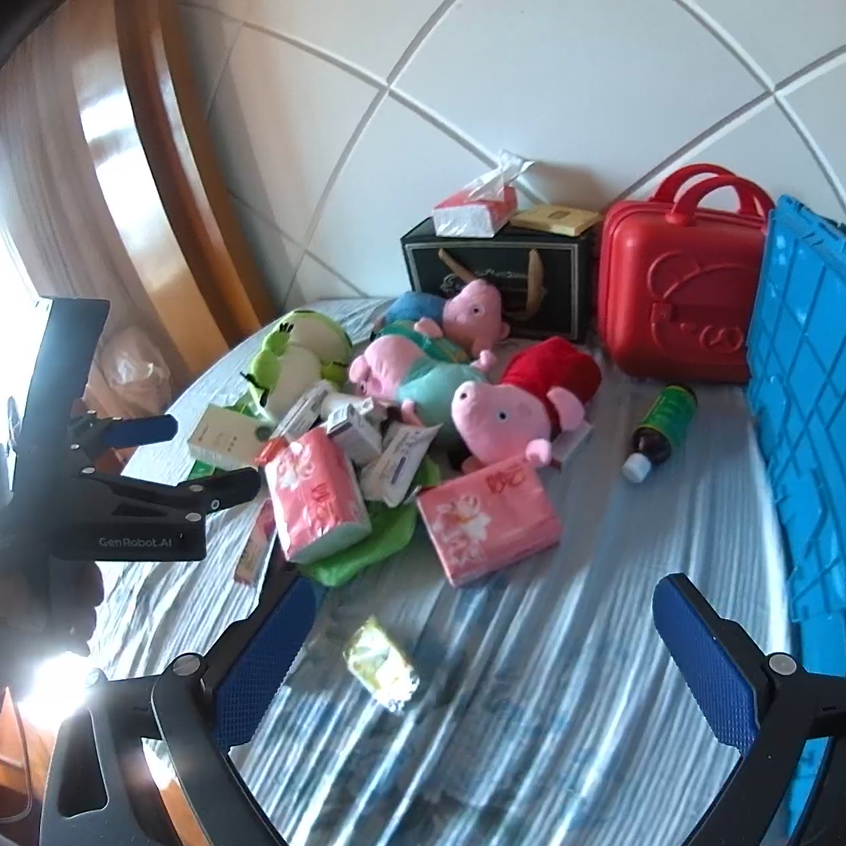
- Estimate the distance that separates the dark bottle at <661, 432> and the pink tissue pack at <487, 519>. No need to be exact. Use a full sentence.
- The real-world distance between the dark bottle at <661, 432> and the pink tissue pack at <487, 519> is approximately 8 inches.
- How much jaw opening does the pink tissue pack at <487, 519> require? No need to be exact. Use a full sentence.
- For the pink tissue pack at <487, 519>, the width is 4 inches.
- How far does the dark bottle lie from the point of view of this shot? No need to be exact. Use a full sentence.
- Along the camera's viewing axis, the dark bottle is 17 inches out.
